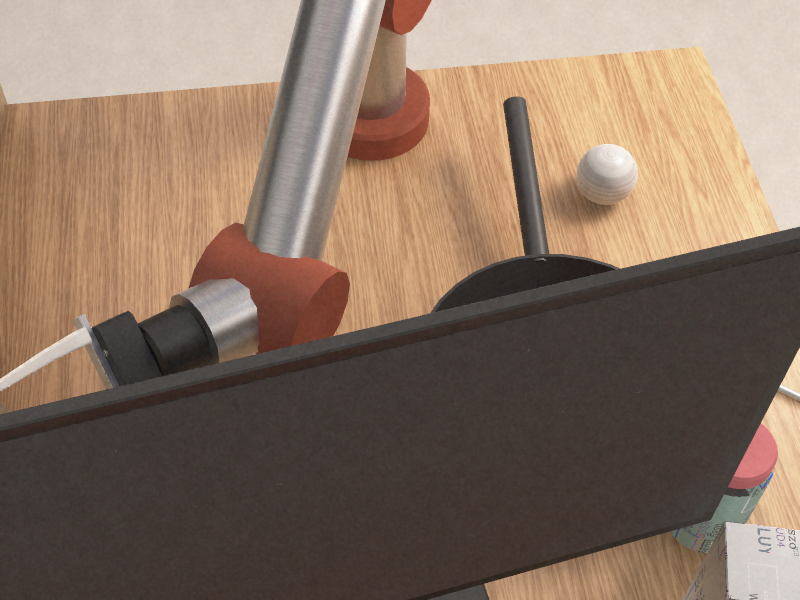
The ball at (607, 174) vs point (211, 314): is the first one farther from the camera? Yes.
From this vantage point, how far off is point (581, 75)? 122.6 cm.
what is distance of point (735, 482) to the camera 81.8 cm.
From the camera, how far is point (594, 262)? 102.2 cm.
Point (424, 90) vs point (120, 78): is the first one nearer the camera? Yes.
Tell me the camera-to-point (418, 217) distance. 110.8 cm.
